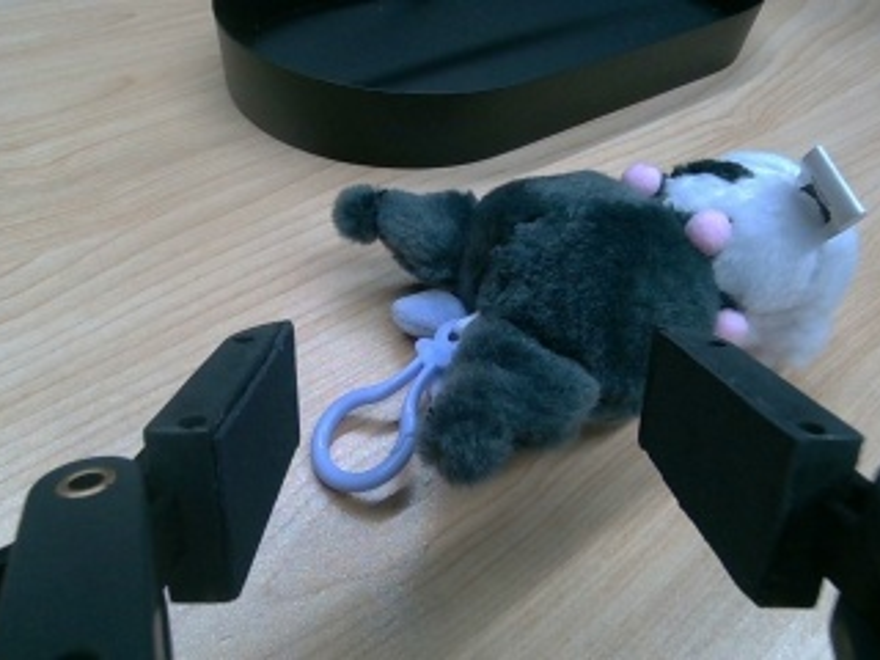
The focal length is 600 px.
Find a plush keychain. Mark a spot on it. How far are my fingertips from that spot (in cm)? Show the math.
Where the fingertips would meet: at (466, 370), depth ≈ 11.4 cm
Plush keychain: at (578, 259), depth ≈ 13.0 cm
Ahead = object depth - fingertip depth = 13.0 - 11.4 = 1.6 cm
Right of the fingertips ≈ 2.6 cm
Down from the fingertips ≈ -2.3 cm
Distance = √(ahead² + right² + down²) = √(1.6² + 2.6² + (-2.3)²) = 3.8 cm
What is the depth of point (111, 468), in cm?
6.8
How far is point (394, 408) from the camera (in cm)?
15.7
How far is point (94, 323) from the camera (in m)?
0.168
